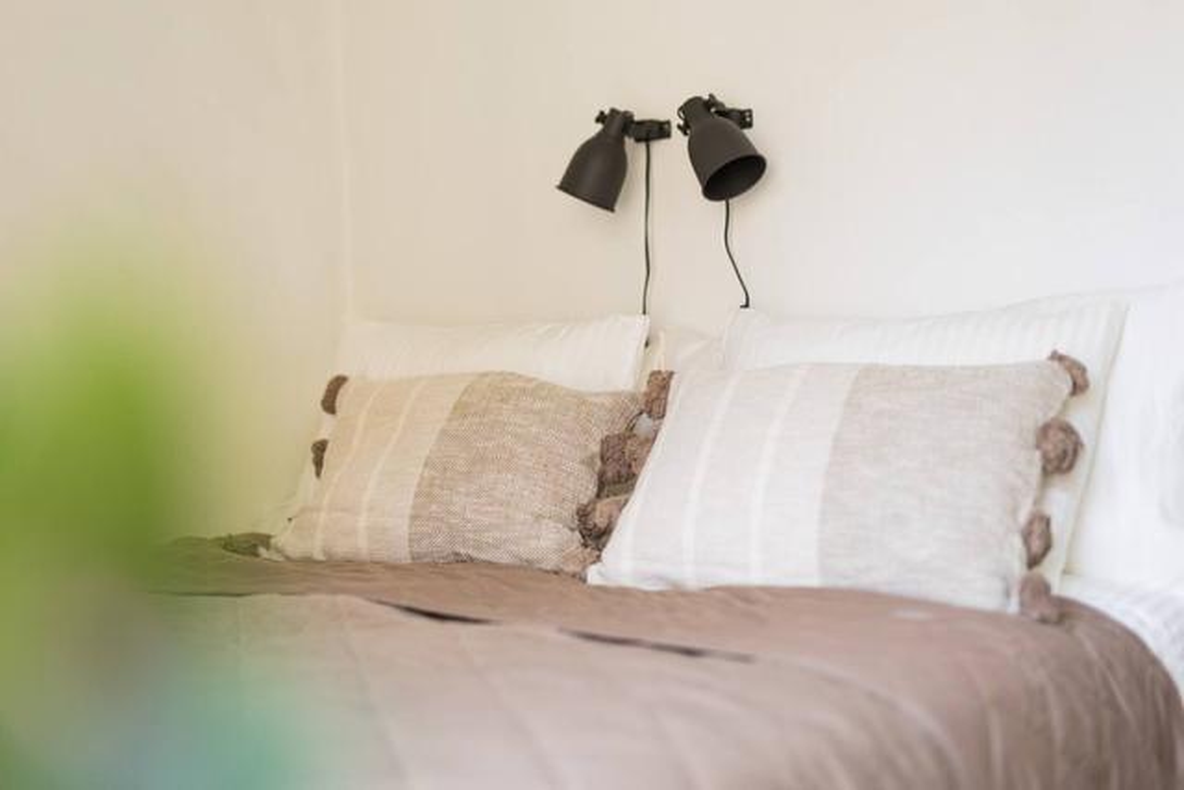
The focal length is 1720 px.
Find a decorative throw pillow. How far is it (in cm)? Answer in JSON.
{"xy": [855, 481], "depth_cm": 197.9}
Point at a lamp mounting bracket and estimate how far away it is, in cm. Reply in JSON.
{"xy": [639, 126], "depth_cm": 260.7}
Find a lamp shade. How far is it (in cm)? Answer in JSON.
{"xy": [600, 163], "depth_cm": 256.0}
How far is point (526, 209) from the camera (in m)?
2.81
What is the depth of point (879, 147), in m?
2.38
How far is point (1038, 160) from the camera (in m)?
2.26
